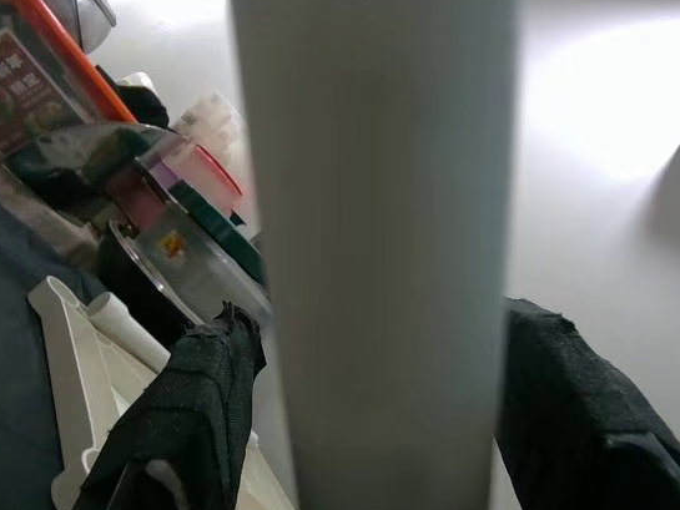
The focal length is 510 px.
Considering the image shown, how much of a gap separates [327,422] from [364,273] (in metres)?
0.02

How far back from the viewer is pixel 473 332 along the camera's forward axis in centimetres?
7.0

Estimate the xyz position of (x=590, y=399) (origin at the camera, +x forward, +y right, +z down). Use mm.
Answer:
(65, 32, 19)

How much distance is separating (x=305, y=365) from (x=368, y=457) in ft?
0.05

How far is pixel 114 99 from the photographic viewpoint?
44.71 inches

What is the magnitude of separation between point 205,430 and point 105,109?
124.9cm

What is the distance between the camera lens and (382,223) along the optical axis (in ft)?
0.20

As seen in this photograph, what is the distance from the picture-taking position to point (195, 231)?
1121 millimetres

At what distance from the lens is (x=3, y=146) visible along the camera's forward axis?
41.78 inches

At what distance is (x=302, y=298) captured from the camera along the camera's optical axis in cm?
6.7

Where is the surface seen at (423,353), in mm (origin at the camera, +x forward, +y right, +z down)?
(67, 11, 13)

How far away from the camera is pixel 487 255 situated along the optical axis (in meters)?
0.07

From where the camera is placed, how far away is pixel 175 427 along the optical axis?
65 mm

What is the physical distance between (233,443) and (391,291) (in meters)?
0.04

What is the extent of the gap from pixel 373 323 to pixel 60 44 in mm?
1222

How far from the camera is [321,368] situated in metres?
0.07

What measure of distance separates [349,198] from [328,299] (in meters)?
0.01

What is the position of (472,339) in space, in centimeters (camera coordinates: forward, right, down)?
(7.0, 1.8, 1.2)
